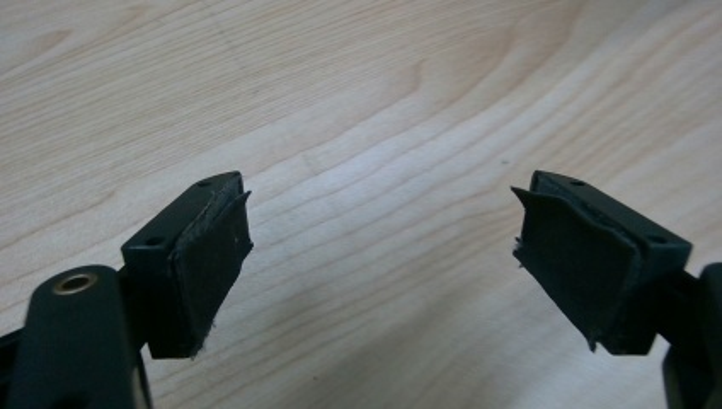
- Camera-to-point (x=188, y=392) range? No need to be exact. Answer in a sentence.
- Its depth is about 10 centimetres.
- Is it the case that point (x=237, y=58) is closer to the camera than point (x=377, y=276)? Yes or no?
- no
- How far is point (x=412, y=319) from where the picture was taken? No need to be exact. Tell me briefly.
- 12 centimetres or so.
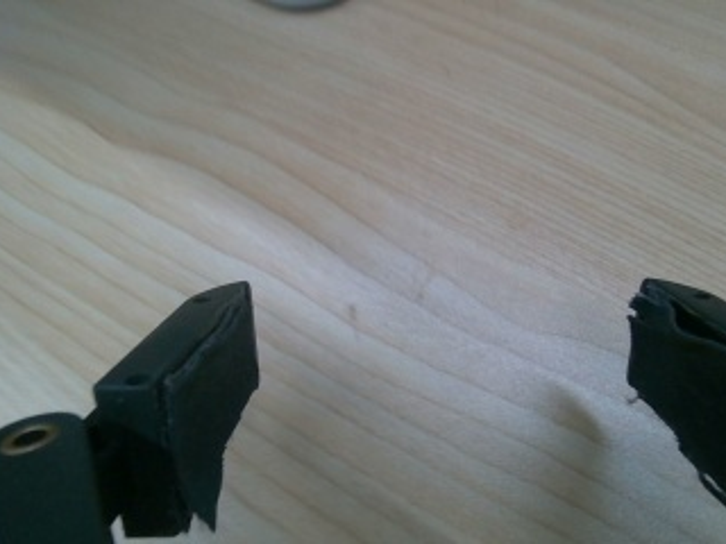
- Camera-to-point (x=169, y=427) range? No need to be exact. Answer in a sentence.
- Its depth is about 6 centimetres.
- Is it the case that point (x=273, y=139) is closer to the camera than point (x=221, y=302)? Yes or no?
- no
- How far is point (x=586, y=413) from where the picture was taken? No need to be exact. Tell me briefly.
- 11 centimetres or so.
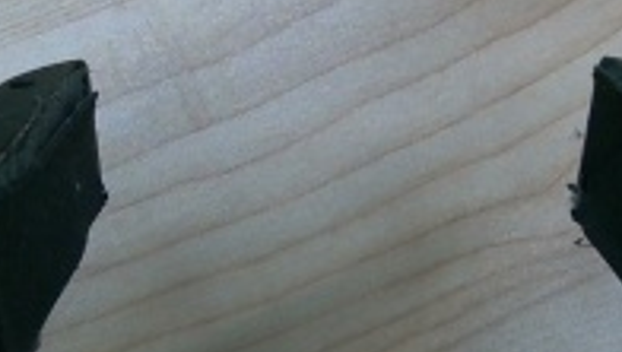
- Camera-to-point (x=223, y=96) range? No need to be exact. Answer in a sentence.
- Its depth is about 13 centimetres.
- How far is point (x=58, y=11) from where the picture was taken? No need to be exact. Tell me briefly.
- 13 centimetres or so.
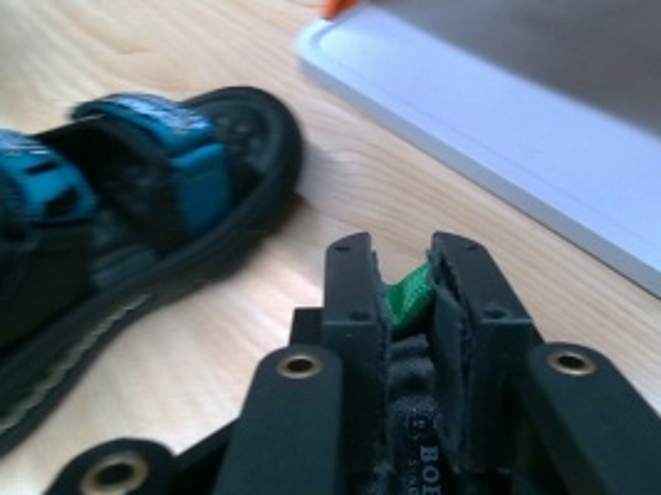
- Camera-to-point (x=70, y=278) range? No need to be exact. Answer in a sentence.
- Its depth is about 18 centimetres.
- How far is point (x=555, y=389) from where the picture was taken? No need to be exact. Tell me briefly.
- 6 centimetres or so.
